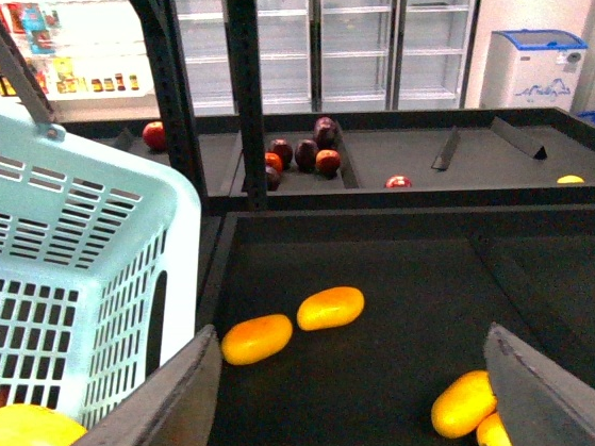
Prompt: Suppose the picture were reflected as in a mirror. Where would the yellow fruit at (18, 438) sit relative to the gripper, left or right?
A: right
B: left
Response: A

Prompt: Nudging the yellow fruit at (18, 438) sideways with fingers on its left side in the camera's view: toward the gripper or away from the gripper?
A: toward the gripper
B: away from the gripper
Response: A

